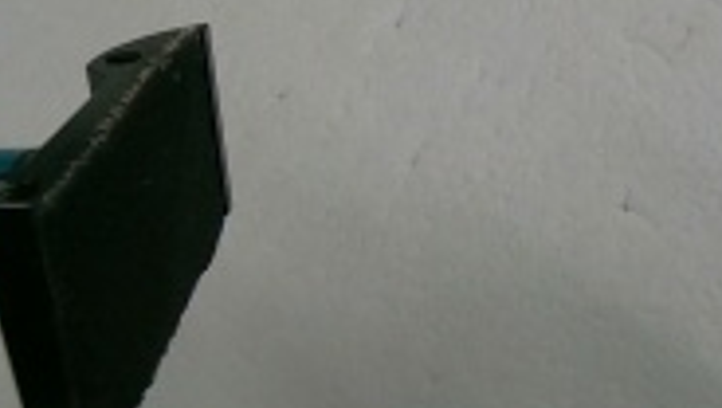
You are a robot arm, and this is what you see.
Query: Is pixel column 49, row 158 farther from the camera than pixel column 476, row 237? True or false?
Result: False
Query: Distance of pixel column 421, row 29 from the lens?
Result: 16.6 centimeters
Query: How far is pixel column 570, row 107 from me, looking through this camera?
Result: 15.4 centimeters
